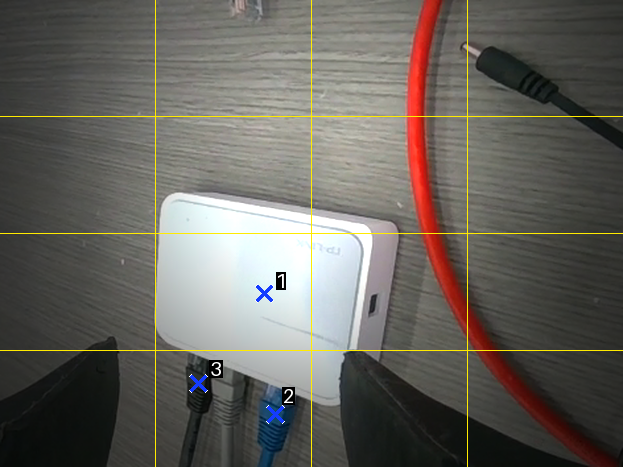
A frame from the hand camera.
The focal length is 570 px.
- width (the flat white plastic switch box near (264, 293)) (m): 0.072
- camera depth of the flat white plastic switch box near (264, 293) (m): 0.224
